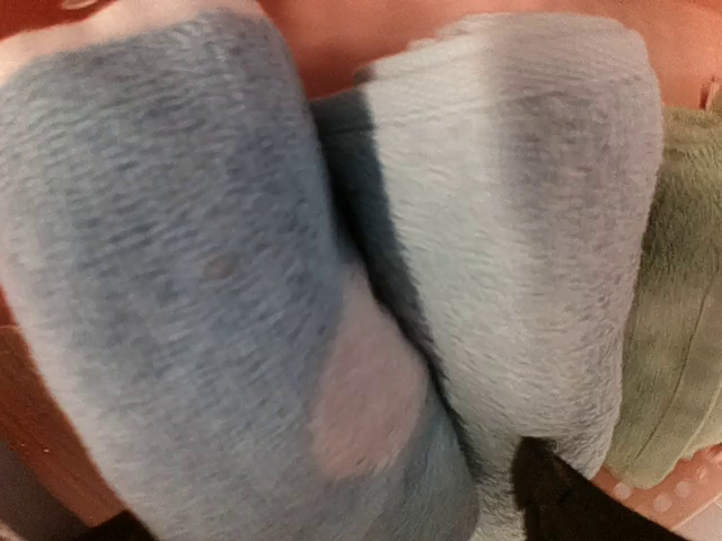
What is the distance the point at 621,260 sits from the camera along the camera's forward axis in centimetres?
6.3

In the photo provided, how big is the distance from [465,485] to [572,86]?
0.339ft

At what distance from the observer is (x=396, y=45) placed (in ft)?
0.29

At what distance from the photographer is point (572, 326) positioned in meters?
0.07

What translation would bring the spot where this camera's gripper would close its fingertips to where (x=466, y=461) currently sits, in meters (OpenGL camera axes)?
(0.027, 0.000, -0.005)

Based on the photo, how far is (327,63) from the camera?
0.09 m

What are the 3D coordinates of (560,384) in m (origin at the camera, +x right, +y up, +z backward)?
(0.041, -0.025, -0.072)

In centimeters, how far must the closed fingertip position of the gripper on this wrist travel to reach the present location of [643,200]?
9.1

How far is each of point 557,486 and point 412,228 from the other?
6.7 centimetres

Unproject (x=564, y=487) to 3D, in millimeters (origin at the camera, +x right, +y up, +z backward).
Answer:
(43, -48, -67)

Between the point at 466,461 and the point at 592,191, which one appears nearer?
the point at 592,191

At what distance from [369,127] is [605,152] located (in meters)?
0.04

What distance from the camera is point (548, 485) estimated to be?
73 millimetres

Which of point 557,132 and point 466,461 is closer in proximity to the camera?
point 557,132

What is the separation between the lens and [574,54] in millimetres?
47

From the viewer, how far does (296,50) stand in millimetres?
86

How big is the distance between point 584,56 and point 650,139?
2.2 cm

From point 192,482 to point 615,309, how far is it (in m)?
0.09

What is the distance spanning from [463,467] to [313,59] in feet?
0.39

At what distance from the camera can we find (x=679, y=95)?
0.09 m

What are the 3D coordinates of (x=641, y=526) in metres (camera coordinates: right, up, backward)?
(0.051, -0.048, -0.046)

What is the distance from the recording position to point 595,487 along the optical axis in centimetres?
6.2

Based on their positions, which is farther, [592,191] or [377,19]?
[377,19]
